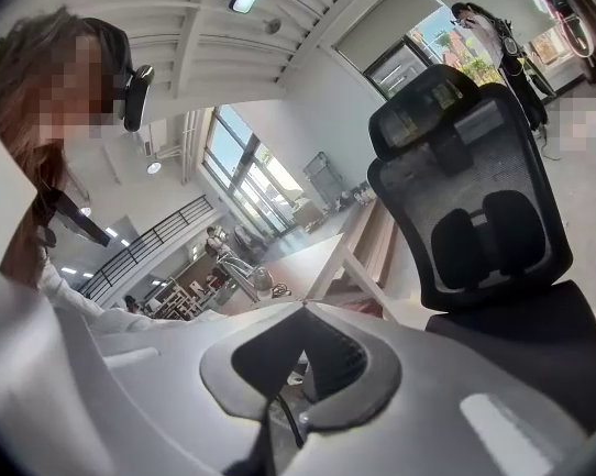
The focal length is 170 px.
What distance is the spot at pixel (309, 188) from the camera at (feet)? About 11.8 feet
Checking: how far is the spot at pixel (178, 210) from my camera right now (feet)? About 18.9 feet
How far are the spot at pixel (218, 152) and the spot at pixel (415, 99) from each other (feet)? About 20.1 feet
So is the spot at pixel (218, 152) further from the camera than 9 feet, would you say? Yes
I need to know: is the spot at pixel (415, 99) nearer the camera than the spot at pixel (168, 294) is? Yes
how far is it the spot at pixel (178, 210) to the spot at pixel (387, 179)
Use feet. About 24.1 feet
